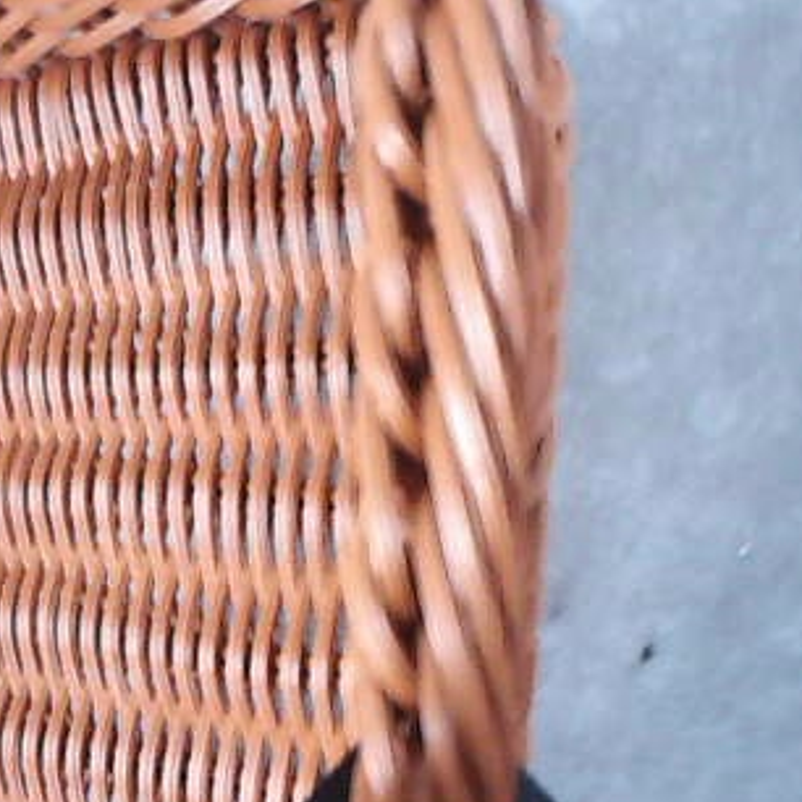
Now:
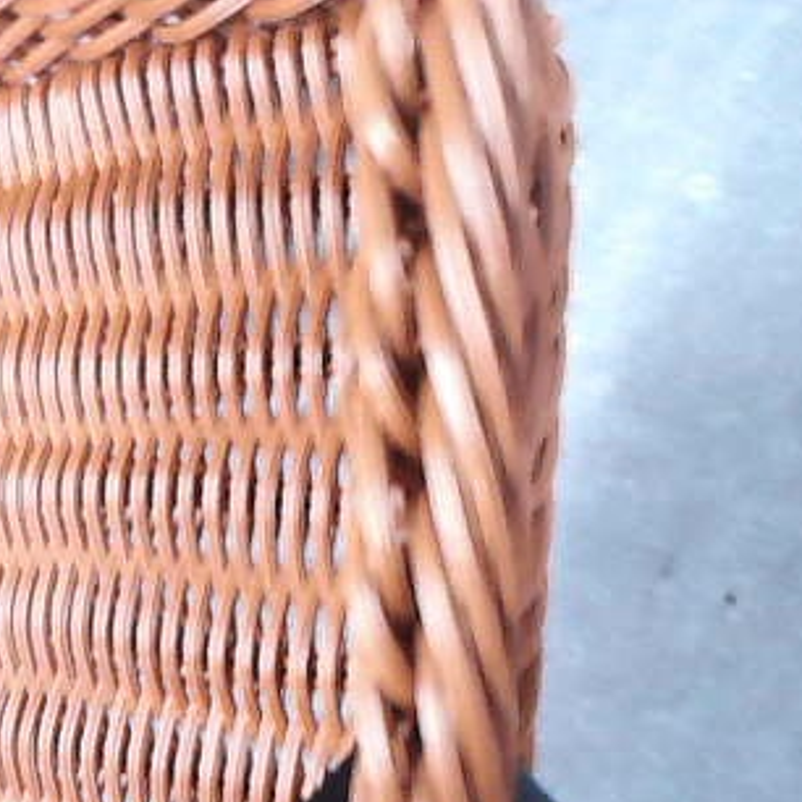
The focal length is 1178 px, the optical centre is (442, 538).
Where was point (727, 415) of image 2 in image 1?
[634, 364]
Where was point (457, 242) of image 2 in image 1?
moved
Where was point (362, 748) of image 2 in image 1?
moved
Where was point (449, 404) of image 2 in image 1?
moved
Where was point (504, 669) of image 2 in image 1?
moved
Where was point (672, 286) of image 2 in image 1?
hidden
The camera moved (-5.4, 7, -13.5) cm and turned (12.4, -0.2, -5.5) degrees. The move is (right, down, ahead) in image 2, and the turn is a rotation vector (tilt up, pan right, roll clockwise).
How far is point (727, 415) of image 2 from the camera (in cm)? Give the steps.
Same point in image 1: (634, 364)
Lens distortion: small
With the camera's turn undone = (634, 364) rotated by (-12.4, 0.2, 5.5) degrees = (640, 639)
Parallax in y = 639 − 415 = 224 px
Pixels from centre = 639 − 538 = 101 px
Depth = (focal length × move down − pixels from centre × move ahead) / parallax = (1178 × 7 − 101 × (-13.5)) / 224 = (8246 − (-1363.5)) / 224 = 9609.5 / 224 = 42.9 cm
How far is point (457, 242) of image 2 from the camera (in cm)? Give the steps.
Same point in image 1: it moved, so can't triangulate
Depth by eye ≈ 8.7 cm
